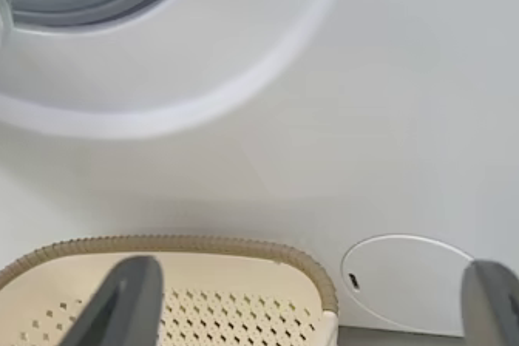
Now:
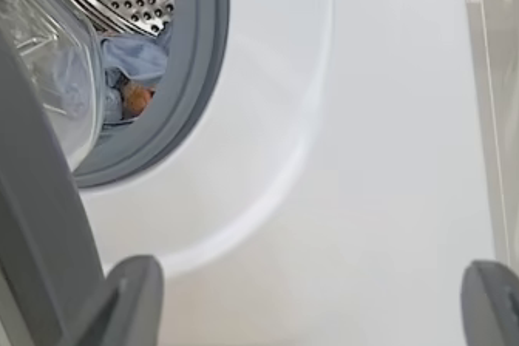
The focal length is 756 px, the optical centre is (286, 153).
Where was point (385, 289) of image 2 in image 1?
[439, 135]
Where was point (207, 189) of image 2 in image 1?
[230, 22]
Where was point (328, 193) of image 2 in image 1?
[372, 20]
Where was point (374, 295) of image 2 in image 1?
[426, 142]
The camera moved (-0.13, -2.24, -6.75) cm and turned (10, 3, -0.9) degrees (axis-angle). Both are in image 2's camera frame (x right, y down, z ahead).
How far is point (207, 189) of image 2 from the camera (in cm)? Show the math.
Same point in image 1: (230, 22)
Lens distortion: small
With the camera's turn undone = (230, 22) rotated by (-10, -3, 0.9) degrees = (192, 154)
Disparity in y = 154 - 189 = -35 px
Pixels from centre = 154 - 153 = 1 px
Depth = (focal length * move down - pixels from centre * move ahead) / disparity = (756 * (-2.24) - 1 * (-6.75)) / (-35) = (-1693.44 - (-6.75)) / (-35) = -1686.69 / (-35) = 48.2 cm
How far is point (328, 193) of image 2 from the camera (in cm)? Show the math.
Same point in image 1: (372, 20)
Lens distortion: small
With the camera's turn undone = (372, 20) rotated by (-10, -3, 0.9) degrees = (332, 155)
Disparity in y = 155 - 193 = -38 px
Pixels from centre = 155 - 153 = 2 px
Depth = (focal length * move down - pixels from centre * move ahead) / disparity = (756 * (-2.24) - 2 * (-6.75)) / (-38) = (-1693.44 - (-13.5)) / (-38) = -1679.94 / (-38) = 44.2 cm
